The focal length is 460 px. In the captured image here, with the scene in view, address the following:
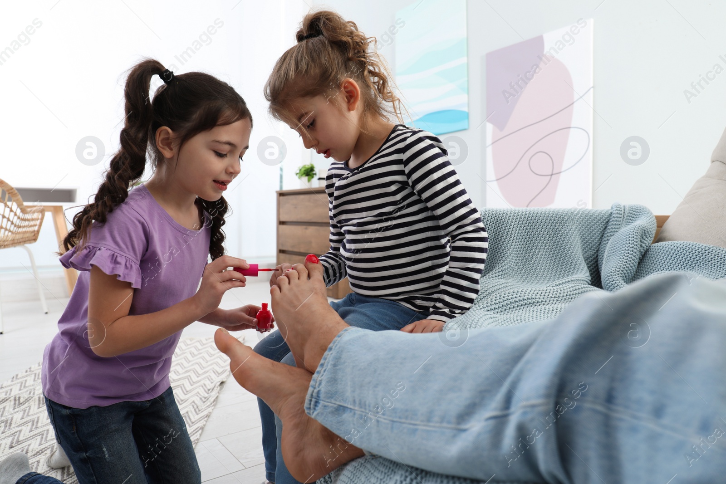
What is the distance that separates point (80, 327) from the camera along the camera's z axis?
0.77 m

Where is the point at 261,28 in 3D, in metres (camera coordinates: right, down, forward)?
(-0.79, -1.65, 3.59)

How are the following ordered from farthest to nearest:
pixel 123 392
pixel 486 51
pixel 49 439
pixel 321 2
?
pixel 321 2 → pixel 486 51 → pixel 49 439 → pixel 123 392

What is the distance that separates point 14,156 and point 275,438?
109 inches

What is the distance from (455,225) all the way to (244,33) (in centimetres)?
331

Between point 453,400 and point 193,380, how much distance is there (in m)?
1.31

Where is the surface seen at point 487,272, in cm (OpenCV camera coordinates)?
(28, 7, 105)

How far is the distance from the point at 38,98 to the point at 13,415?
2.27 meters

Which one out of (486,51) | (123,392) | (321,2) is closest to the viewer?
(123,392)

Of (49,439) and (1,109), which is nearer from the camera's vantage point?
(49,439)

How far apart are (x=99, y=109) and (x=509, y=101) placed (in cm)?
249

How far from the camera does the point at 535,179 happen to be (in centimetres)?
219

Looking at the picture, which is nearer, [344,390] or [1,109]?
[344,390]

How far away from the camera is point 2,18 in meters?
2.68

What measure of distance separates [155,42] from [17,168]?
3.89 feet

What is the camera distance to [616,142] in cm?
193

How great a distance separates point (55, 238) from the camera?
294cm

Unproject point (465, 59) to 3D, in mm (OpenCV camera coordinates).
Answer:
(545, -975, 2475)

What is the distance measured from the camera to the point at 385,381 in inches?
17.3

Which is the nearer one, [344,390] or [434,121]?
[344,390]

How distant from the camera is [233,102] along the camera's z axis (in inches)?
32.8

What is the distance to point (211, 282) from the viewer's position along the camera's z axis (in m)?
0.74

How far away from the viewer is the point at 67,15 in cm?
284
